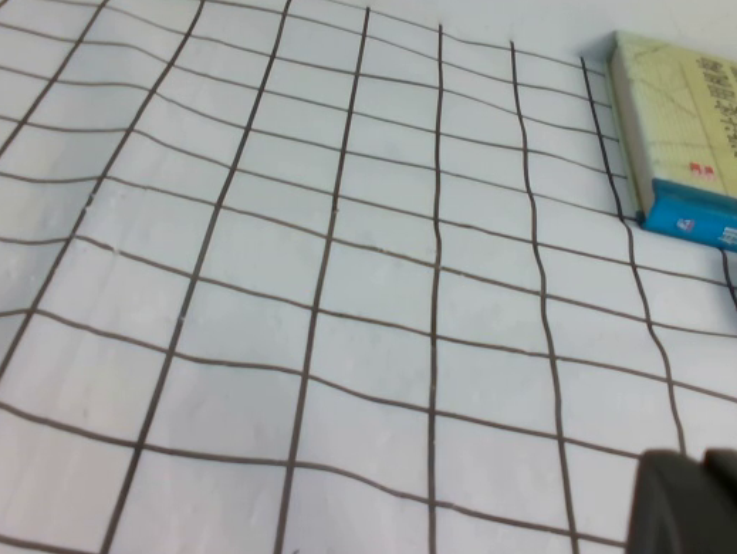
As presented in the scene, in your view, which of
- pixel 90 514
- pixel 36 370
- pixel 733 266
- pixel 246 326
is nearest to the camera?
pixel 90 514

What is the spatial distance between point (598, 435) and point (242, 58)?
281mm

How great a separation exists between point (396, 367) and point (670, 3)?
36.1 cm

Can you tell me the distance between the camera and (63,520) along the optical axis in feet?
0.81

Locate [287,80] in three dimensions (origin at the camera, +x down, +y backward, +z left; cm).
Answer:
(-10.7, -46.9, 4.4)

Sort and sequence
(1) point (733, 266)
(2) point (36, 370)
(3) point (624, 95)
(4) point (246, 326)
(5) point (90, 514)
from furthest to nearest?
(3) point (624, 95) > (1) point (733, 266) > (4) point (246, 326) > (2) point (36, 370) > (5) point (90, 514)

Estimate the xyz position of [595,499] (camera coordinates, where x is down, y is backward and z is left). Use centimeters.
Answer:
(7.7, -30.0, -7.8)

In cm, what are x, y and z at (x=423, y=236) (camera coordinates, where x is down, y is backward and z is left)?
(-1.8, -39.0, -2.5)

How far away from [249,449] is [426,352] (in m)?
0.09

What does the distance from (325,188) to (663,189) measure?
0.554ft

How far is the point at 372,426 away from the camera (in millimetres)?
300

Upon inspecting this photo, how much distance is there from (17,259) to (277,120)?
16.2cm

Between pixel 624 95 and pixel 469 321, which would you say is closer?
pixel 469 321

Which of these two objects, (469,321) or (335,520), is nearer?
(335,520)

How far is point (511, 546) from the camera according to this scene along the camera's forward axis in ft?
0.91

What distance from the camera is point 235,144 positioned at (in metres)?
0.41

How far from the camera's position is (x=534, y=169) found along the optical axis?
459 millimetres

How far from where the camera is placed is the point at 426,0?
1.831 ft

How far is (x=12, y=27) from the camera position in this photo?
44.3 centimetres

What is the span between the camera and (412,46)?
21.00 inches

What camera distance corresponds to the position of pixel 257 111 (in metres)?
0.44

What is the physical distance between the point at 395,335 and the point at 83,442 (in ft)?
0.41

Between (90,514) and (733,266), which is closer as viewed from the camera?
(90,514)
